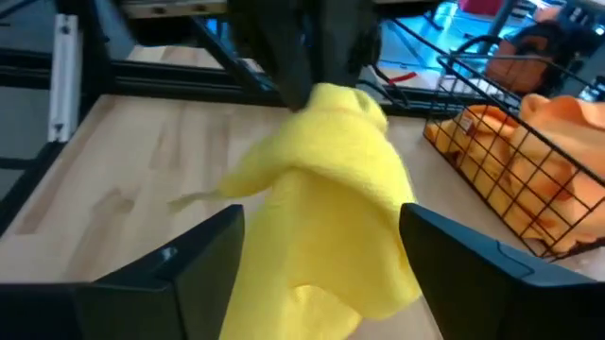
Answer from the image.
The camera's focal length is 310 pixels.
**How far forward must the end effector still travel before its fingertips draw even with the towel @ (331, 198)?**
Close to 0.018 m.

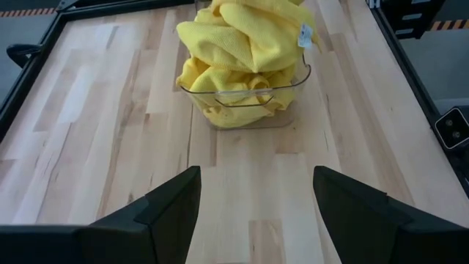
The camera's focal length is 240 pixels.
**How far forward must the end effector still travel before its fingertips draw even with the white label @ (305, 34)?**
Close to 0.207 m.

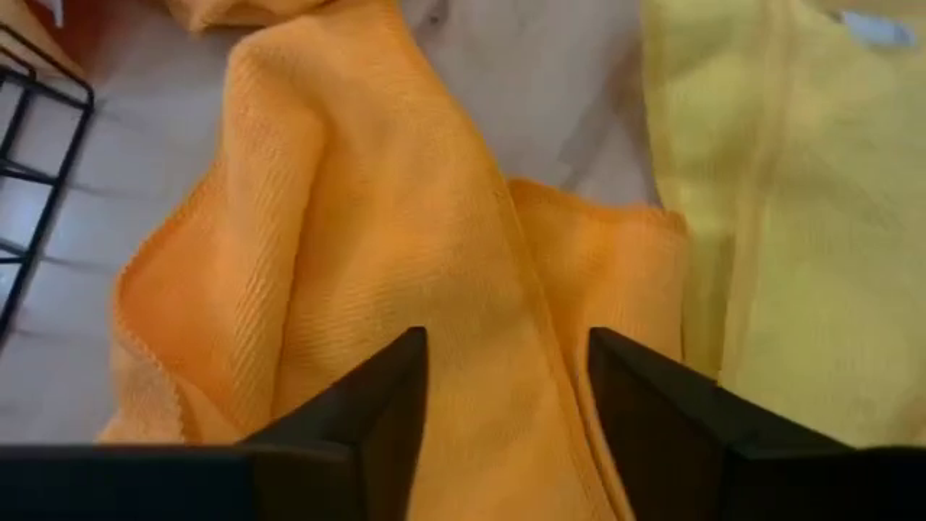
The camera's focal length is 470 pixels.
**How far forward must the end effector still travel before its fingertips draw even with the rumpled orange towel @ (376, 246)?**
Close to 0.037 m.

